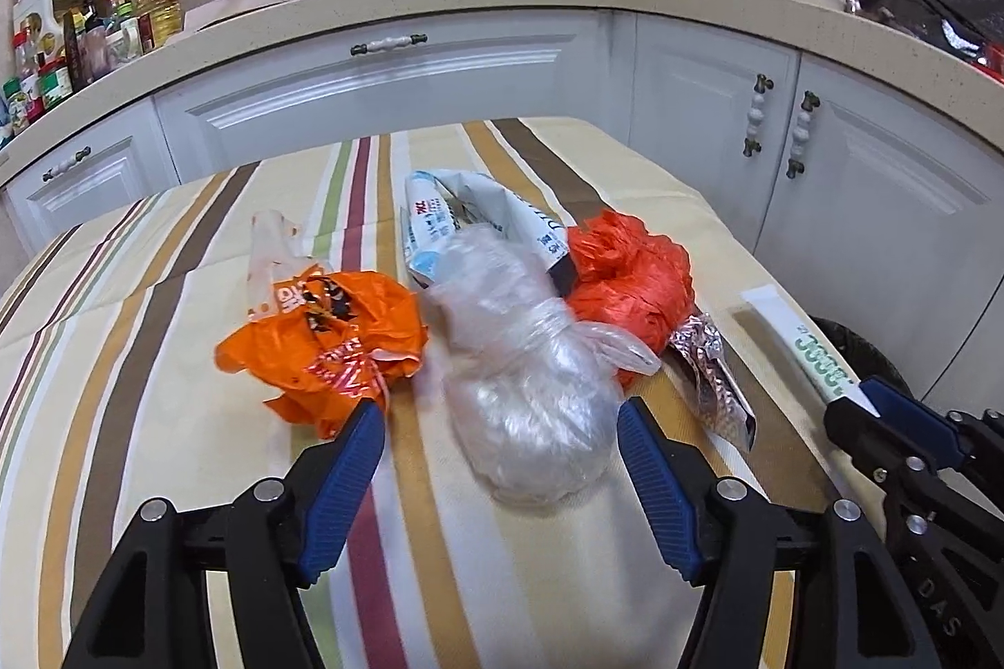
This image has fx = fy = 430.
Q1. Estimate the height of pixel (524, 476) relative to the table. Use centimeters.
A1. approx. 2.0cm

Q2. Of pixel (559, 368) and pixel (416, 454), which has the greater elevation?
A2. pixel (559, 368)

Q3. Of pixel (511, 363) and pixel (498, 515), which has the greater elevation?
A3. pixel (511, 363)

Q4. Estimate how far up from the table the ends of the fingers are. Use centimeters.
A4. approx. 1.9cm

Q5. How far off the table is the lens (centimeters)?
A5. approx. 13.0cm

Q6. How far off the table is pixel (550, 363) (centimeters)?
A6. approx. 4.0cm

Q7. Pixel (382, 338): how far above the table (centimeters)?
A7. approx. 3.1cm

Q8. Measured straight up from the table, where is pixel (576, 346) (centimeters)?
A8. approx. 4.2cm

